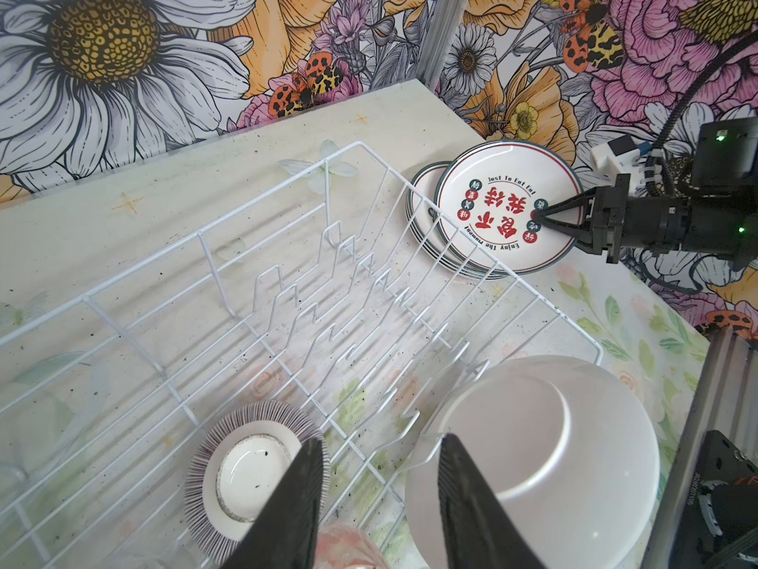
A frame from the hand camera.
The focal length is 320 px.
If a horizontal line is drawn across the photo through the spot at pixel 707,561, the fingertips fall above it.
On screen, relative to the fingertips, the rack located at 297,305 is higher.
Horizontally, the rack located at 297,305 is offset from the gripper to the left.
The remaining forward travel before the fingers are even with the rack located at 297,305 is 262 millimeters.
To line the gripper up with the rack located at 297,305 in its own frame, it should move 96 millimeters left and 112 millimeters down.
